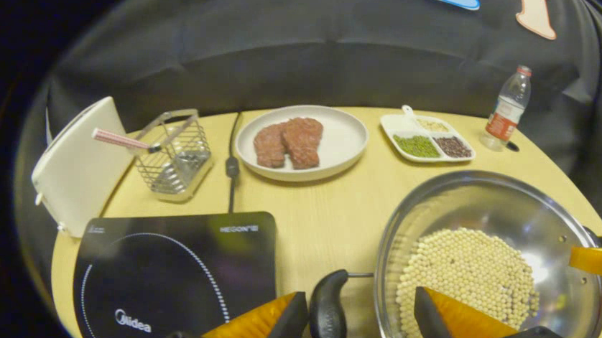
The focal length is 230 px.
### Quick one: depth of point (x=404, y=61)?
41.0 centimetres

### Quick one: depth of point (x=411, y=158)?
32.0 centimetres

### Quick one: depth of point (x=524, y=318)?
9.4 centimetres

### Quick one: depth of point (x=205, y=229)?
19.7 centimetres

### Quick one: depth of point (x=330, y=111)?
42.5 centimetres

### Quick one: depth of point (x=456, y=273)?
16.2 centimetres

